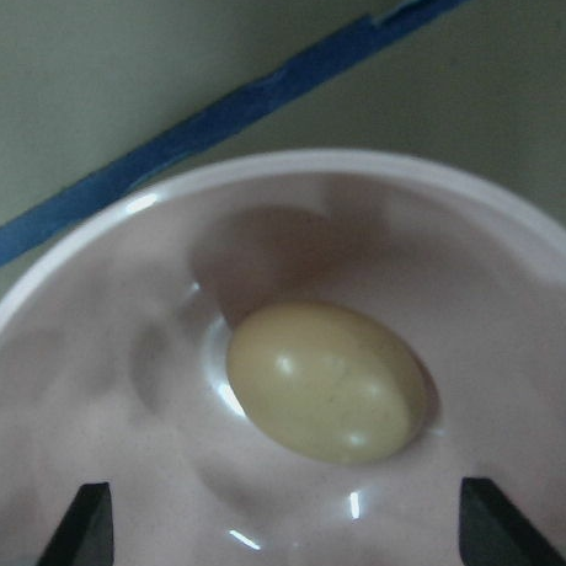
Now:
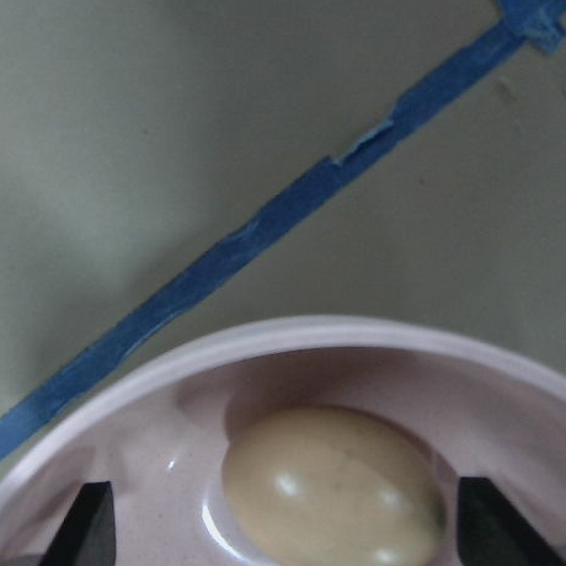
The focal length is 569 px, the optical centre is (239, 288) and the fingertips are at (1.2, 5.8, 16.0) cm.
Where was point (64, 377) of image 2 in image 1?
[65, 199]
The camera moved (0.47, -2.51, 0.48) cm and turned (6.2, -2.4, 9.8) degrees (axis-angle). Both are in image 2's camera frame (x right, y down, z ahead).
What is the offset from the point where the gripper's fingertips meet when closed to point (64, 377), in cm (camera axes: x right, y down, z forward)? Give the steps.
Same point in image 1: (65, 199)
Lens distortion: small
With the camera's turn undone = (65, 199) rotated by (-6.2, 2.4, -9.8) degrees = (85, 290)
Parallax in y = 290 - 377 = -87 px
Pixels from centre = 290 - 288 = 2 px
Depth = (focal length × move down - pixels from centre × move ahead) / parallax = (569 × (-2.51) - 2 × 0.48) / (-87) = (-1428.19 - 0.96) / (-87) = -1429.15 / (-87) = 16.4 cm
Right of the camera = (x - centre x) × depth / focal length = (64 - 239) × 16.4 / 569 = -5.0 cm
Down from the camera = (y - centre y) × depth / focal length = (377 - 288) × 16.4 / 569 = 2.6 cm
Offset = (right, down, depth) - fingertips = (-5.0, 2.6, 16.4) - (1.2, 5.8, 16.0) = (-6.2, -3.2, 0.4) cm
Between the fingers? no
